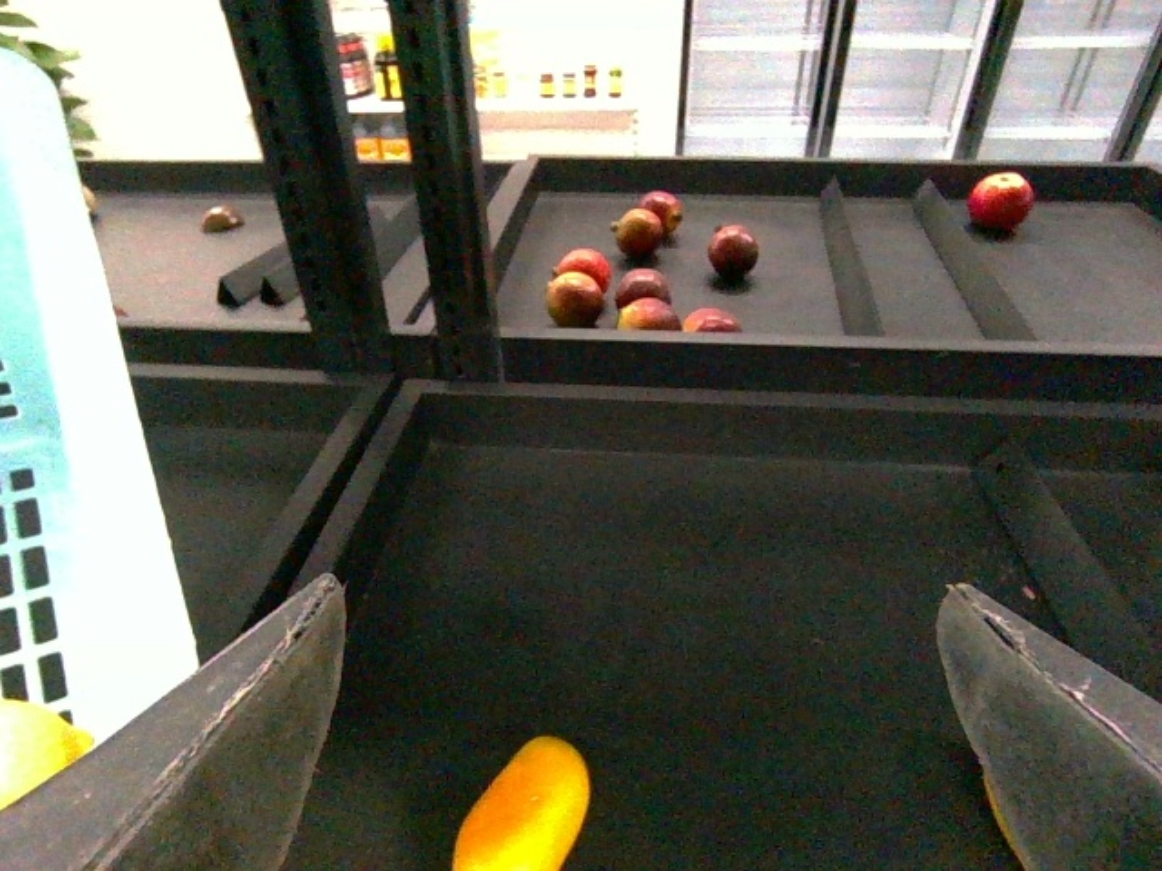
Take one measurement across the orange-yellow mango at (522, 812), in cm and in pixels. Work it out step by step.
True size ≈ 6.5 cm
Edge pixels: (484, 793), (576, 839)
Size in pixels = √((576 - 484)² + (839 - 793)²) = 103 px
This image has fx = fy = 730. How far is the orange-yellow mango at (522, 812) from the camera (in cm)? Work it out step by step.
Distance = focal length × true size / size in pixels = 730 × 6.5 / 103 = 46.1 cm
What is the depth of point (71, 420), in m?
0.233
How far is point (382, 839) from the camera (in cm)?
46.4
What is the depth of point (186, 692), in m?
0.072
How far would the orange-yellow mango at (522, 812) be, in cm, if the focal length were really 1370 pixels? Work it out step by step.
Distance = focal length × true size / size in pixels = 1370 × 6.5 / 103 = 86.5 cm
